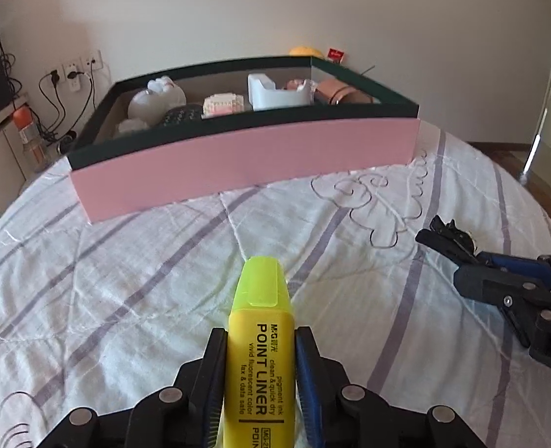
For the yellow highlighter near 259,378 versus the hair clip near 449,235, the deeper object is the hair clip.
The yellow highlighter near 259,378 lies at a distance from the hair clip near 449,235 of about 134 mm.
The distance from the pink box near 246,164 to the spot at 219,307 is 111 mm.
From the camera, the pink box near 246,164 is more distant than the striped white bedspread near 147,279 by 58 mm.
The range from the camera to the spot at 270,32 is 1134 mm.
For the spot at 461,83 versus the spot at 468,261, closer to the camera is the spot at 468,261.
